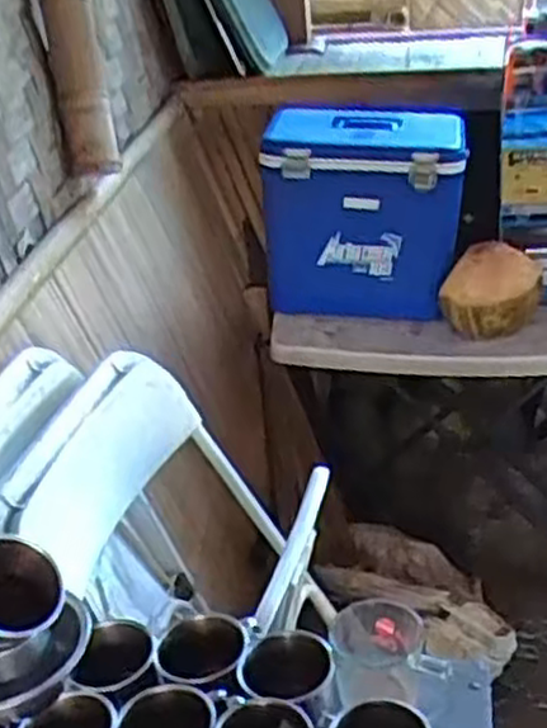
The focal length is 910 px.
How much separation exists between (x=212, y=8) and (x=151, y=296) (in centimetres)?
72.8

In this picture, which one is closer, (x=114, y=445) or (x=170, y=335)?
(x=114, y=445)

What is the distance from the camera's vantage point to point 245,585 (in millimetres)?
1605

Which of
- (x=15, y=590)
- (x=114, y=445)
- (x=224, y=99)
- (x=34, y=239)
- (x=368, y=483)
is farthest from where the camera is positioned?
(x=368, y=483)

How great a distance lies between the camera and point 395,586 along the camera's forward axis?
5.509ft

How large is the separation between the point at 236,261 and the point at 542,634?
3.396 feet

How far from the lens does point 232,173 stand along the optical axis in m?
2.064

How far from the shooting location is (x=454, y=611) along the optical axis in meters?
1.629

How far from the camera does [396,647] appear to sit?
2.220 feet

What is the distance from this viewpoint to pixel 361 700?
25.50 inches

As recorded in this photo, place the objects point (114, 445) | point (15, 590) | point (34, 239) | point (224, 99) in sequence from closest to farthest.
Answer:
1. point (15, 590)
2. point (114, 445)
3. point (34, 239)
4. point (224, 99)

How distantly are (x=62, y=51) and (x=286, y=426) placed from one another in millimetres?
898

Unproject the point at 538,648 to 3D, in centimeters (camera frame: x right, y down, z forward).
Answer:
(54.6, 58.4, 179.7)

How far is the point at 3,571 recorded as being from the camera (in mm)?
679

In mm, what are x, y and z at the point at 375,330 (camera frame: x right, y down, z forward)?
(196, -62, 1773)

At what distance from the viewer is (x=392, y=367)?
1.729 metres

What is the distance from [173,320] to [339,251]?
335 mm

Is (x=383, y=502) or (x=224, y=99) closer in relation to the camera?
(x=224, y=99)

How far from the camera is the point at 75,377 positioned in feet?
3.867

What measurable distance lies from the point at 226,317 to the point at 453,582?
29.08 inches

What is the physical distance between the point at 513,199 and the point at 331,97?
0.486 m

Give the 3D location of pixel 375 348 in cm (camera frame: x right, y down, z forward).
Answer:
(19.5, -2.8, 176.1)

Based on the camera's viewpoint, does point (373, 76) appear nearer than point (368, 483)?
Yes
